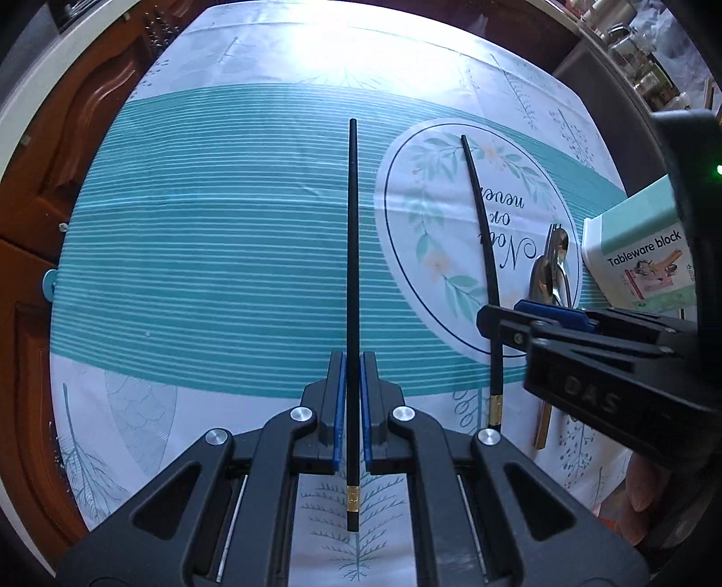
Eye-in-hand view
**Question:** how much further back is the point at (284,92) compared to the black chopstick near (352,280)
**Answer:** 2.6 centimetres.

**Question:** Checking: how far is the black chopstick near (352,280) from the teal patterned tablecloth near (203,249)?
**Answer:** 8.1 centimetres.

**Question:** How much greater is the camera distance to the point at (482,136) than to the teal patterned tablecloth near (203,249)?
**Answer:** 5.3 centimetres.

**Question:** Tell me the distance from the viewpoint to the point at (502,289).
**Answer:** 15.7 centimetres.

